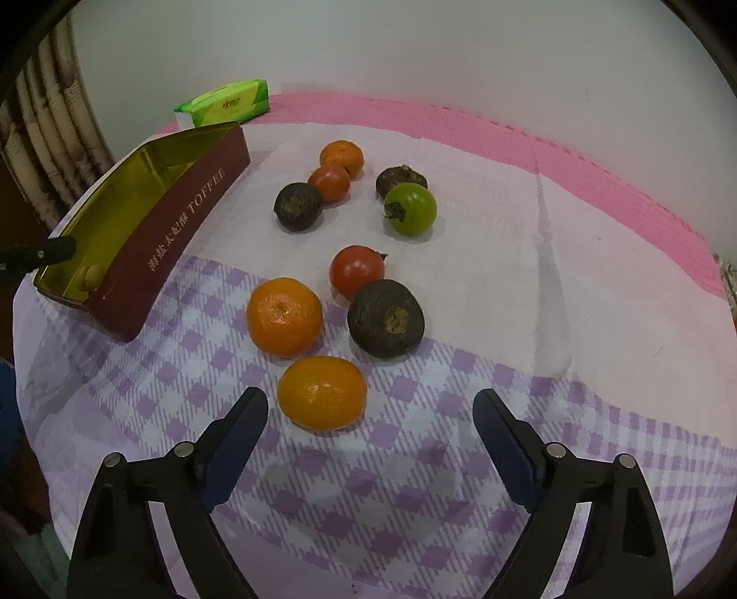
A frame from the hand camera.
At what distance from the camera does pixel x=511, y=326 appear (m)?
0.162 m
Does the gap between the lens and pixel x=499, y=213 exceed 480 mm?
no
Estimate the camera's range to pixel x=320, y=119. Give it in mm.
319 mm
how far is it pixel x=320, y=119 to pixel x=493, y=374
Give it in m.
0.370 m
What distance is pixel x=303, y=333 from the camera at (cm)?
13.4 cm
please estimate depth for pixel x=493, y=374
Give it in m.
0.146 m
